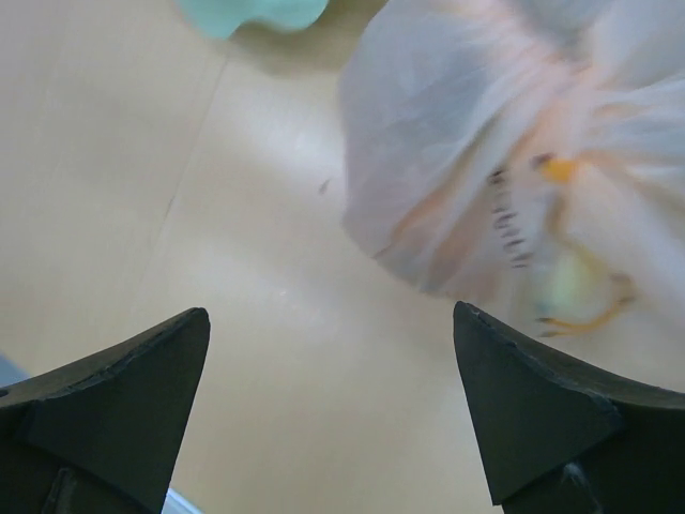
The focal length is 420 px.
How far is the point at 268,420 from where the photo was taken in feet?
1.255

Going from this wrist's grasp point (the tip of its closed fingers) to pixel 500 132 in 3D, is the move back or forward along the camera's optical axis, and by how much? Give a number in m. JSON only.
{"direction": "forward", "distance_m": 0.031}

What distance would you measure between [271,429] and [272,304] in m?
0.114

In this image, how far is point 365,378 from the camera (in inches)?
13.92

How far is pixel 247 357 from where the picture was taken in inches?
15.21

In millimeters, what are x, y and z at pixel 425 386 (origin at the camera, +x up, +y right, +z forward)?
(-101, 65, 339)

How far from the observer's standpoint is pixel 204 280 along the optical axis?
39.7 centimetres

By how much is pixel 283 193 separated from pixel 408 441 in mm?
234

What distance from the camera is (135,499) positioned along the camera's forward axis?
0.098m

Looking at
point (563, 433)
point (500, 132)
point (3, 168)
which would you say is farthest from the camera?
point (3, 168)

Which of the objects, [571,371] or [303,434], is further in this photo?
[303,434]

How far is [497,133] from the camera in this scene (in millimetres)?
180

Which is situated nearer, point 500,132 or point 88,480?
point 88,480

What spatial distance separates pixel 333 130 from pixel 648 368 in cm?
29.5

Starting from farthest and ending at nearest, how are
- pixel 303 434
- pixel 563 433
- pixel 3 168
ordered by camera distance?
pixel 3 168 → pixel 303 434 → pixel 563 433

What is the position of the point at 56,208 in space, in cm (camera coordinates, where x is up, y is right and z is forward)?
(5.6, -31.0, 45.0)

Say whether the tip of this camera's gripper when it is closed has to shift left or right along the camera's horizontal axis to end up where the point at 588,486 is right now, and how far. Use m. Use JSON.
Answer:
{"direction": "right", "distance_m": 0.045}

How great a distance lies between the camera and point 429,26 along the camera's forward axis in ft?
0.625

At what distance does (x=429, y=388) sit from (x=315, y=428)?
10.9cm

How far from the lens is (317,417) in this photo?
368mm

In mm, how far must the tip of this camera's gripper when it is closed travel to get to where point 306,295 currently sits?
220

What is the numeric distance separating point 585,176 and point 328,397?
27.1cm

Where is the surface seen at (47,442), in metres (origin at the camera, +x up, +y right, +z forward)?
(-0.031, -0.050, 0.070)

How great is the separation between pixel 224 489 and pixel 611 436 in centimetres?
41.8

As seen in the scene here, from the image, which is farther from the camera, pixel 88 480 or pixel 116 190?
pixel 116 190

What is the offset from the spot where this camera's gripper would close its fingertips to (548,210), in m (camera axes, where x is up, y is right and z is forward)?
(0.040, 0.091, 0.029)

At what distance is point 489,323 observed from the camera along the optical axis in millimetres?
123
